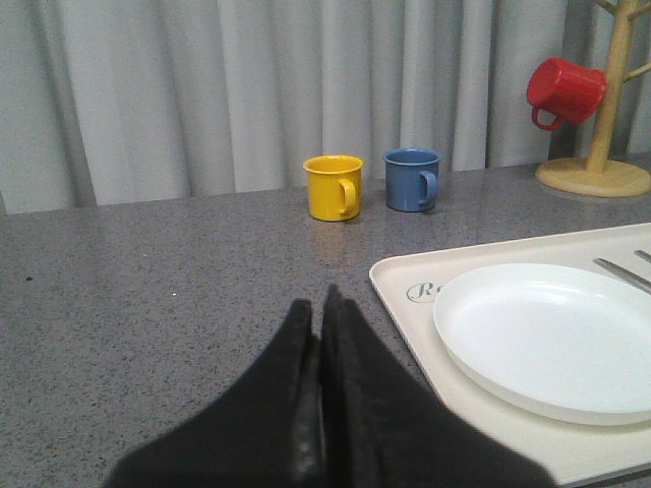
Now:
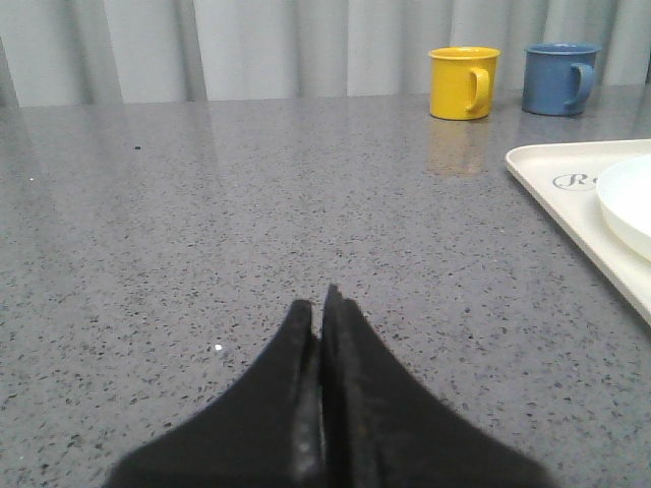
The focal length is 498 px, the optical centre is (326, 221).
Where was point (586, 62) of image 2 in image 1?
[431, 170]
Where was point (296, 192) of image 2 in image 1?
[191, 325]
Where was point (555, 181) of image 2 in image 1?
[408, 293]
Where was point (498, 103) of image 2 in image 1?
[368, 197]
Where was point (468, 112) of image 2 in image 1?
[341, 215]
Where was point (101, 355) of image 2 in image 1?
out of view
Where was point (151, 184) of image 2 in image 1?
[47, 328]
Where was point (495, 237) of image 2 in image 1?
hidden
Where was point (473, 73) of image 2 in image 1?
[341, 185]
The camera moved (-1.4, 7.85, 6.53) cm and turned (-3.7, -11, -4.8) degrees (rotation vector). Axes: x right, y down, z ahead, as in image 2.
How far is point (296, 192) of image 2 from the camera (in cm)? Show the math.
Same point in image 1: (191, 325)
Lens distortion: small
With the camera's turn undone = (191, 325) rotated by (3.7, 11, 4.8) degrees = (284, 282)
Disparity in y = 282 - 192 = 90 px
Pixels from centre = 282 - 221 = 61 px
Depth = (focal length * move down - pixels from centre * move ahead) / disparity = (498 * 7.85 - 61 * 6.53) / 90 = (3909.3 - 398.33) / 90 = 3510.97 / 90 = 39.0 cm
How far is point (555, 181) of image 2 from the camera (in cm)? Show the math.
Same point in image 1: (408, 293)
Lens distortion: small
With the camera's turn undone = (408, 293) rotated by (3.7, 11, 4.8) degrees = (504, 274)
Disparity in y = 274 - 181 = 93 px
Pixels from centre = 274 - 221 = 53 px
Depth = (focal length * move down - pixels from centre * move ahead) / disparity = (498 * 7.85 - 53 * 6.53) / 93 = (3909.3 - 346.09) / 93 = 3563.21 / 93 = 38.3 cm
